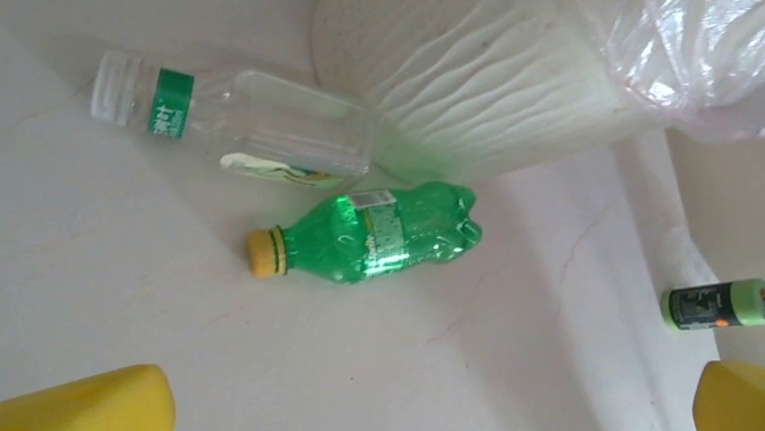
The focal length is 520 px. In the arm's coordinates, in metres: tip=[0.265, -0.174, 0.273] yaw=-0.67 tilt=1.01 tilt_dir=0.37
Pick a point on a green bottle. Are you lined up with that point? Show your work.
Green bottle: pixel (356, 237)
Going straight down, the gripper lands at: (138, 396)
Error right in the picture ≈ 0.099 m
Error up in the picture ≈ 0.094 m
Picture right, in the arm's axes = (cos(yaw), sin(yaw)) = (cos(-0.67), sin(-0.67)) = (0.784, -0.621)
Picture up, in the arm's axes = (-sin(yaw), cos(yaw)) = (0.621, 0.784)
Move = error right × picture right + error up × picture up = 0.099 × (0.784, -0.621) + 0.094 × (0.621, 0.784) = (0.136, 0.012) m
Target = tip + move = (0.265, -0.174) + (0.136, 0.012) = (0.401, -0.162) m
Length of the move = √(0.136² + 0.012²) = 0.137 m
Lined up (within 0.02 m)? 0.137 ≥ 0.02, so no
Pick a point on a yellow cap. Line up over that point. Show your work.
Yellow cap: pixel (267, 256)
Going straight down, the gripper lands at: (138, 396)
Error right in the picture ≈ 0.053 m
Error up in the picture ≈ 0.080 m
Picture right, in the arm's axes = (cos(yaw), sin(yaw)) = (cos(-0.67), sin(-0.67)) = (0.784, -0.621)
Picture up, in the arm's axes = (-sin(yaw), cos(yaw)) = (0.621, 0.784)
Move = error right × picture right + error up × picture up = 0.053 × (0.784, -0.621) + 0.080 × (0.621, 0.784) = (0.091, 0.030) m
Target = tip + move = (0.265, -0.174) + (0.091, 0.030) = (0.356, -0.144) m
Length of the move = √(0.091² + 0.030²) = 0.096 m
Lined up already (within 0.02 m)? 0.096 ≥ 0.02, so no
